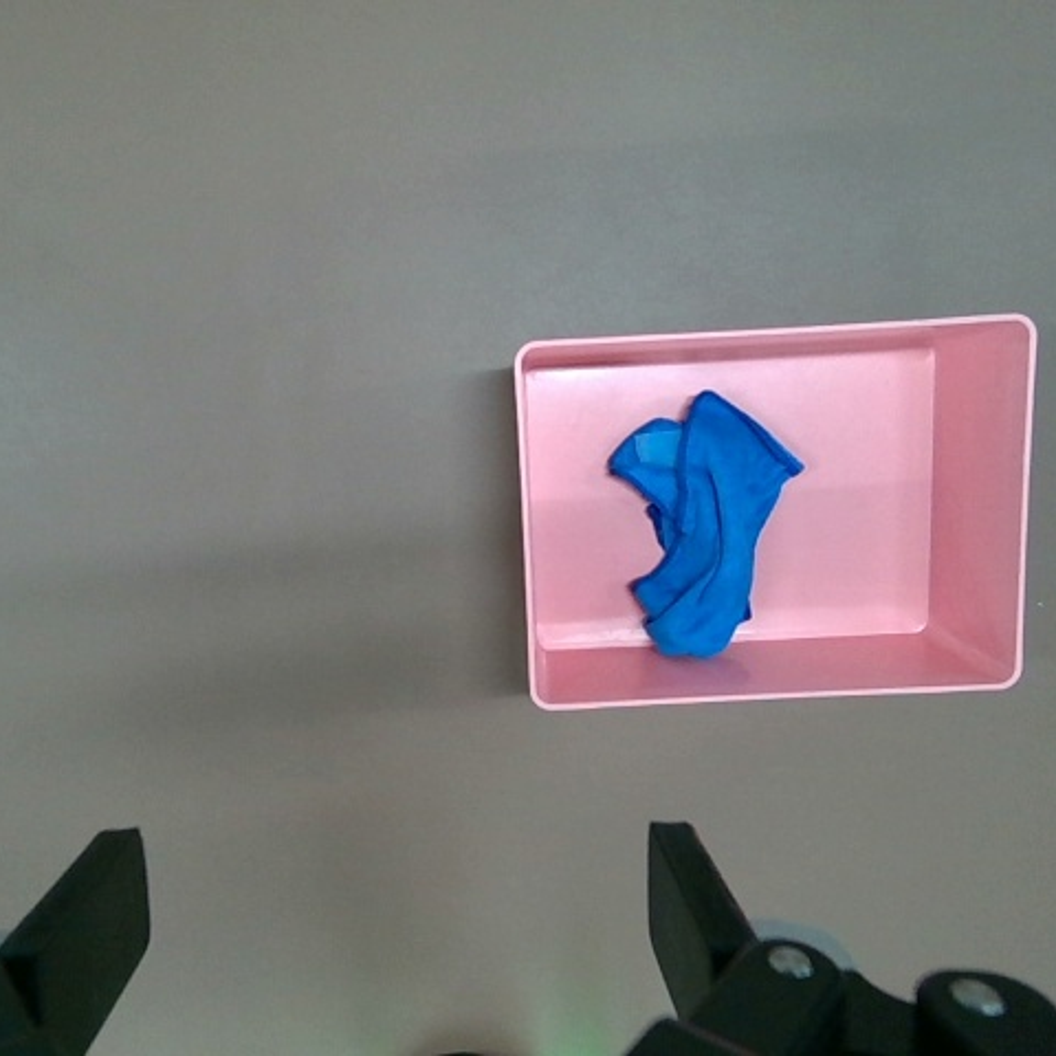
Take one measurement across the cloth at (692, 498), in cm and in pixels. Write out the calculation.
Physical size ≈ 17.4 cm
Endpoints: (646, 629), (727, 403)
Apparent size = √((727 - 646)² + (629 - 403)²) = 240 px
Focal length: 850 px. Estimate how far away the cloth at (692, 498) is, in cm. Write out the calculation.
Depth = focal length × physical size / apparent size = 850 × 17.4 / 240 = 61.6 cm
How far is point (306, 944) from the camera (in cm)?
70.9
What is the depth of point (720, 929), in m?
0.12
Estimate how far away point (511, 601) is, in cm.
65.6
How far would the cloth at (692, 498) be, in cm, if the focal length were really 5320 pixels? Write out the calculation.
Depth = focal length × physical size / apparent size = 5320 × 17.4 / 240 = 385.7 cm
